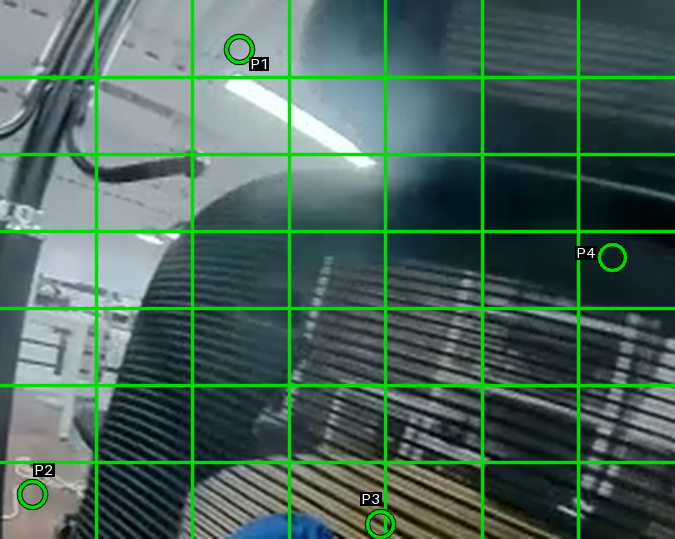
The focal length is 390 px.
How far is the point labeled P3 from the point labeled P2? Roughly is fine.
1923 millimeters
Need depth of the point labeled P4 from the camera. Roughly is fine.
107 millimeters
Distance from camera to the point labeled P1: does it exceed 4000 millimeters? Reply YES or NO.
NO
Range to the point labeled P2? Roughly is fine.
1179 millimeters
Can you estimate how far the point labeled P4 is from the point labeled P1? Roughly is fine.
3403 millimeters
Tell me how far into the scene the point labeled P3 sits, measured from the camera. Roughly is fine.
96 millimeters
